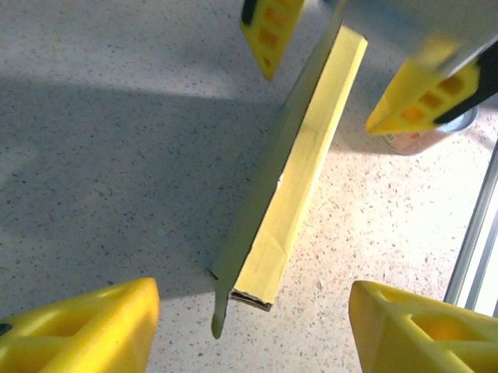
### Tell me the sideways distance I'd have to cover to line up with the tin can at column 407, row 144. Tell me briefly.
Around 16.4 centimetres right.

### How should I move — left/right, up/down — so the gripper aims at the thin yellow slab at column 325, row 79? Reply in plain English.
4.7 centimetres right and 4.5 centimetres up in the end effector's frame.

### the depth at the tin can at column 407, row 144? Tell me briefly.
About 32.2 centimetres.

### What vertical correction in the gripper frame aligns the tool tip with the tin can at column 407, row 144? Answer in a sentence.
The up/down offset of the tin can at column 407, row 144 from the tool axis, in the end effector's frame, is 3.4 centimetres down.

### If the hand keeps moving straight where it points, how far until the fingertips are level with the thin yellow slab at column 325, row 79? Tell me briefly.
14.3 centimetres in the pointing direction.

